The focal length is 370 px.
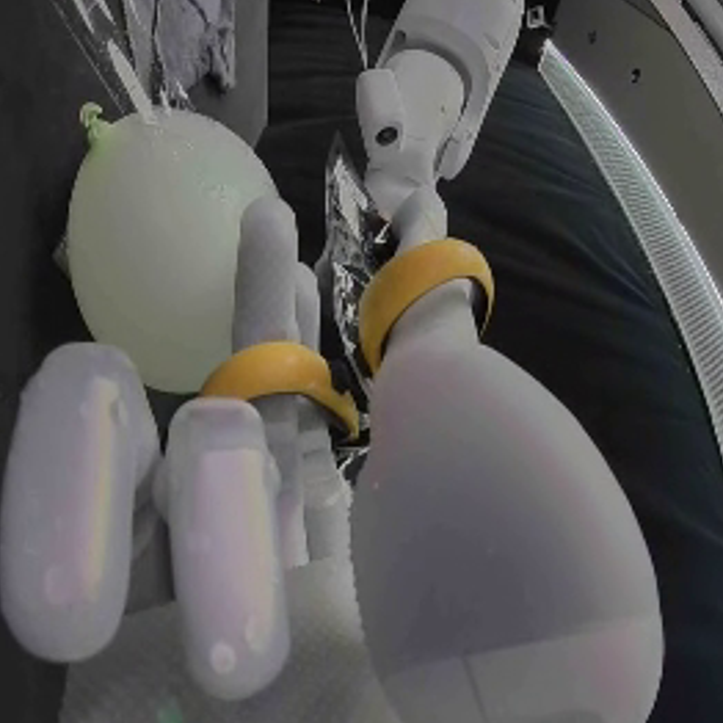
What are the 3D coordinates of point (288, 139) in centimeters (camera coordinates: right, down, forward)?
(-26.6, -64.7, 125.3)

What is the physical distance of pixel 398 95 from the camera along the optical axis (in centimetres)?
23.7

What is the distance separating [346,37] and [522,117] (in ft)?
3.463

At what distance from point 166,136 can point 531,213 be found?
1445mm

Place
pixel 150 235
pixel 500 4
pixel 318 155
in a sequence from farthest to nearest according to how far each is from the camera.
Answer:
1. pixel 318 155
2. pixel 500 4
3. pixel 150 235

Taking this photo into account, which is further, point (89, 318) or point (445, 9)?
point (445, 9)

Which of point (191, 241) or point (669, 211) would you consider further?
point (669, 211)

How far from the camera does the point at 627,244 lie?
146.3 centimetres

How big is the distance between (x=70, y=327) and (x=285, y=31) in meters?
2.138

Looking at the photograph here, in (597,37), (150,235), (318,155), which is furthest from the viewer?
(597,37)

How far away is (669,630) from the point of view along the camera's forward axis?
2.340 feet

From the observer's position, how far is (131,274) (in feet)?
0.606

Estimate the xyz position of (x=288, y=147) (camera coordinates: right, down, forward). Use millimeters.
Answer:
(-260, -608, 1231)

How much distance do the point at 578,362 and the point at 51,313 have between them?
1220 mm

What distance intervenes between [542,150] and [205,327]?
1.950 meters

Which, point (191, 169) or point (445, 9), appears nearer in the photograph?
point (191, 169)

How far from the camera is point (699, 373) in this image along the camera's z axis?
1.146 metres

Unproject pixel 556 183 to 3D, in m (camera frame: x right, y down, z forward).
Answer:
(0.899, -0.673, 1.524)

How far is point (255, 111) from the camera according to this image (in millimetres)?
650

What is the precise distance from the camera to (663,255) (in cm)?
133.8

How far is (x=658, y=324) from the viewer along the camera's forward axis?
1.256 metres

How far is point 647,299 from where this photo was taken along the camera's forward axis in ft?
4.283

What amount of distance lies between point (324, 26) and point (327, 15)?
0.688 ft
